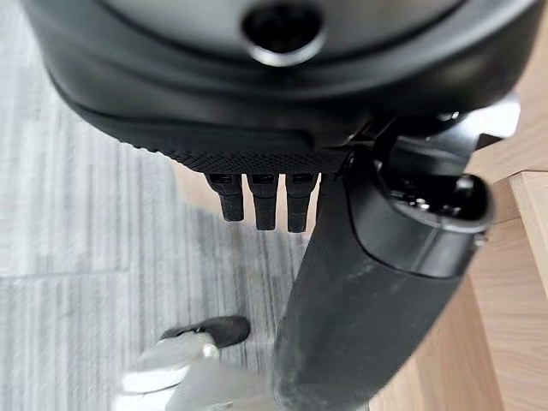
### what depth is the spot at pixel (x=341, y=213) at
0.063 m

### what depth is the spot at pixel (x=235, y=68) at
0.046 m

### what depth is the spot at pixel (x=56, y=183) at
0.558 m

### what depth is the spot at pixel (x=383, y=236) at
0.056 m

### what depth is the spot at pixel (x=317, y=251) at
0.073 m

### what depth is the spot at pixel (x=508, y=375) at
0.606 m

